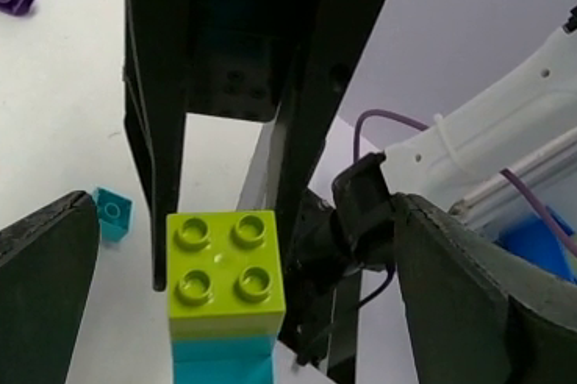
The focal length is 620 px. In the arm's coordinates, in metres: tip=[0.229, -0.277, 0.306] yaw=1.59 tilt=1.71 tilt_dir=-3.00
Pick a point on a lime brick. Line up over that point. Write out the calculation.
Lime brick: pixel (222, 270)
Where the gripper would land: (171, 268)
Gap right in the picture ≈ 0.013 m
Gap up in the picture ≈ 0.002 m
Picture right, in the arm's axes = (cos(yaw), sin(yaw)) = (cos(1.59), sin(1.59)) = (-0.019, 1.000)
Picture up, in the arm's axes = (-sin(yaw), cos(yaw)) = (-1.000, -0.019)
Move = gap right * picture right + gap up * picture up = 0.013 * (-0.019, 1.000) + 0.002 * (-1.000, -0.019) = (-0.002, 0.013) m
Target = tip + move = (0.229, -0.277) + (-0.002, 0.013) = (0.227, -0.264) m
Length of the move = sqrt((-0.002)^2 + 0.013^2) = 0.013 m
Lined up already (within 0.02 m)? 0.013 < 0.02, so yes
